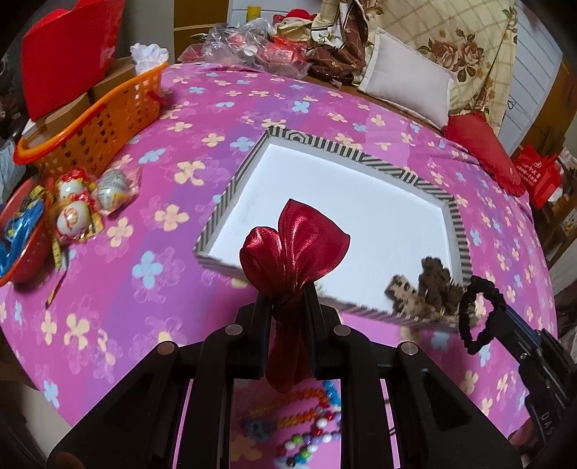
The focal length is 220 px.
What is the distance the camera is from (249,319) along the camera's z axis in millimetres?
88

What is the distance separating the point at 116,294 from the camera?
7.16 inches

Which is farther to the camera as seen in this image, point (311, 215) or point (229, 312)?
point (229, 312)

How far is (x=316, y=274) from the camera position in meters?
0.115

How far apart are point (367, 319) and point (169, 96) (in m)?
0.577

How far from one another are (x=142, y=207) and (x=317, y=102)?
1.423ft

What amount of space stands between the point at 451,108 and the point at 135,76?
3.787 ft

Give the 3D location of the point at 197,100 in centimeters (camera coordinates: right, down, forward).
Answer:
(-19.6, -30.2, 40.0)

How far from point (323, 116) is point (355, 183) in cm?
21.2

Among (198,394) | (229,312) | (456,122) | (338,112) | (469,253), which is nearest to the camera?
(198,394)

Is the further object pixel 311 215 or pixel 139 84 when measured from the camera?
pixel 139 84

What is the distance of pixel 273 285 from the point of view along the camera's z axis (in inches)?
4.09

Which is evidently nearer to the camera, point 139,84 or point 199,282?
point 199,282

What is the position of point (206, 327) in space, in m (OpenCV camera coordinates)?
(-0.073, 0.085, 0.186)

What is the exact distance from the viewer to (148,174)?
0.867 feet

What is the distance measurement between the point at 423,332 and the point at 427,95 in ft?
2.907

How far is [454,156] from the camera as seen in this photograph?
436 mm

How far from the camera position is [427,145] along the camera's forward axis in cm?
43.9

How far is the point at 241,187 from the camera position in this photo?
26.4 centimetres

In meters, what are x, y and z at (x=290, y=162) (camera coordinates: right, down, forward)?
(0.008, -0.109, 0.315)

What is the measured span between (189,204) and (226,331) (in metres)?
0.217

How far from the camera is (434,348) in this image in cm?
19.8

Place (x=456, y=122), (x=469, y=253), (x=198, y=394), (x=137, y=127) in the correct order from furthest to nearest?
(x=456, y=122)
(x=137, y=127)
(x=469, y=253)
(x=198, y=394)
